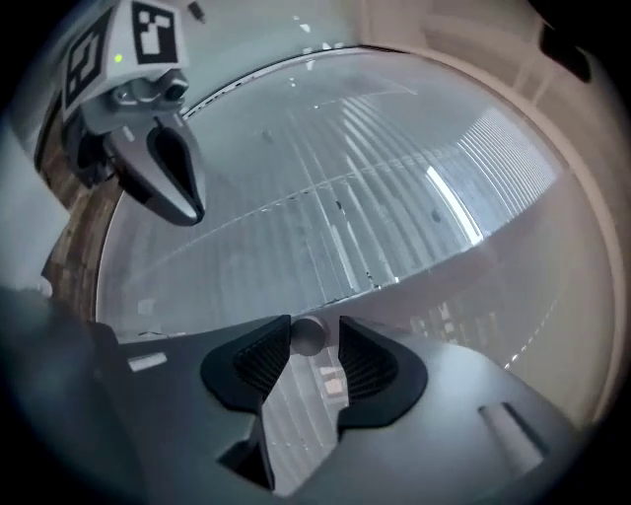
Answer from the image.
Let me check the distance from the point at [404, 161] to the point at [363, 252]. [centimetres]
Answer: around 15 cm
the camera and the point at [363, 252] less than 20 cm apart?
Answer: yes
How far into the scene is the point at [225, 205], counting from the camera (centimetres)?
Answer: around 21 cm
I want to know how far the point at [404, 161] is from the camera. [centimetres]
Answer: around 17 cm
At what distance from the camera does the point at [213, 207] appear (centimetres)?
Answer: around 22 cm
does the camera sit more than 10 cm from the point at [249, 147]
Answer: yes
